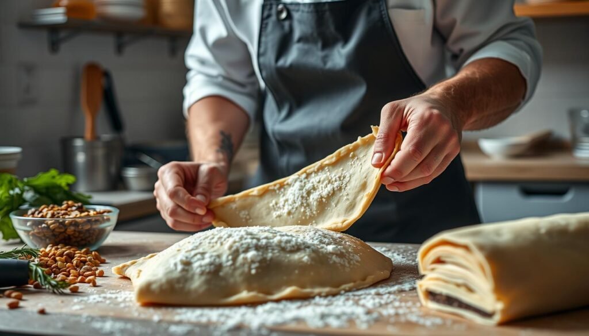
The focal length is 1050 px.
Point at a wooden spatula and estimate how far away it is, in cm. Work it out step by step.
Location: (91, 97)
Edges: (90, 141), (92, 63)
Span in pixels = √((92 − 90)² + (141 − 63)²) = 78 px
Real span ≈ 16.9 cm
Depth = focal length × real span / span in pixels = 1050 × 16.9 / 78 = 227.5 cm
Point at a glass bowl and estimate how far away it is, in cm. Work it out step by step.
Location: (65, 229)
Edges: (15, 229), (114, 226)
Span in pixels = √((114 − 15)² + (229 − 226)²) = 99 px
Real span ≈ 13.6 cm
Depth = focal length × real span / span in pixels = 1050 × 13.6 / 99 = 144.2 cm
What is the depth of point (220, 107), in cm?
175.7
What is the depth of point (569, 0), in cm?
234.6
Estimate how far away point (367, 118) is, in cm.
162.0
